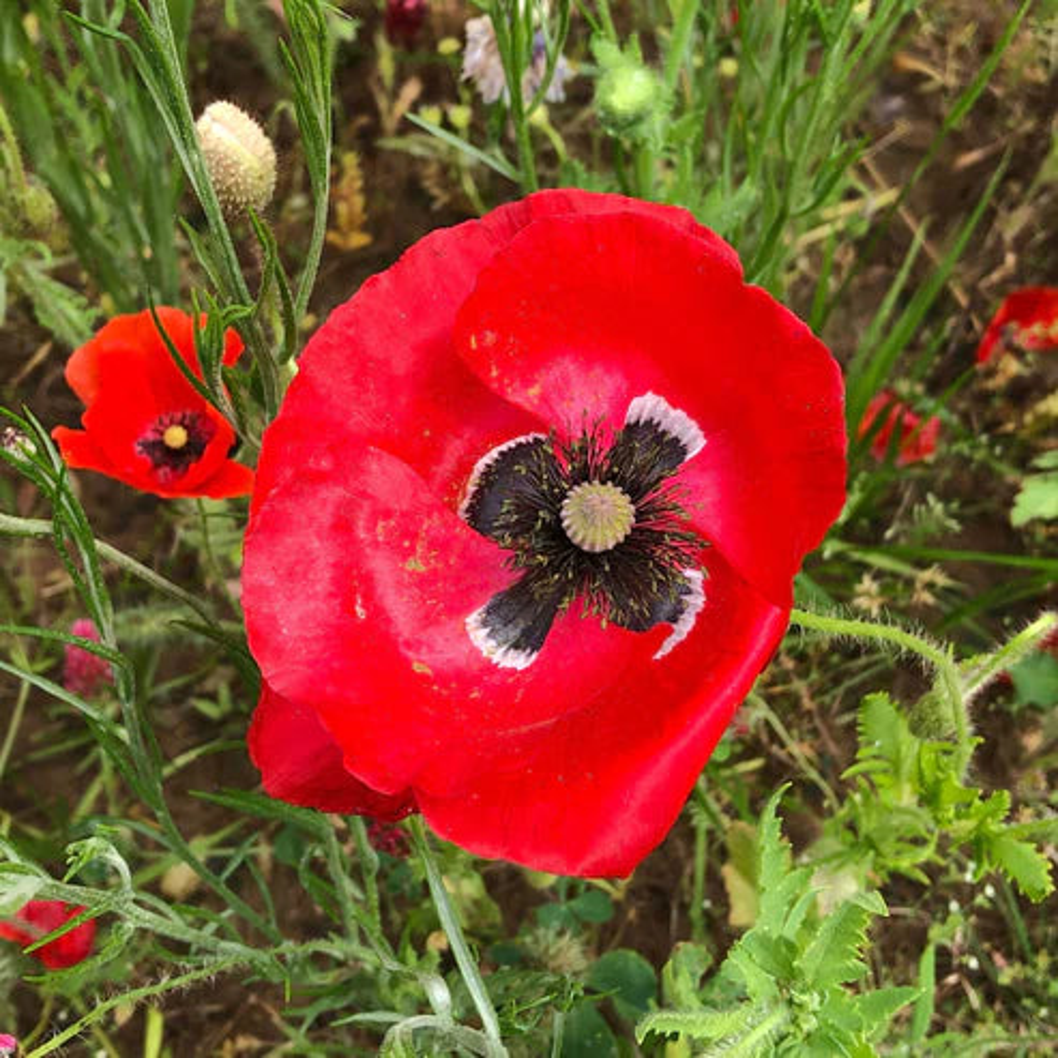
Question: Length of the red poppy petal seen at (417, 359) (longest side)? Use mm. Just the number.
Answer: 63

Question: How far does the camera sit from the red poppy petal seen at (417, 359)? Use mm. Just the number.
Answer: 241

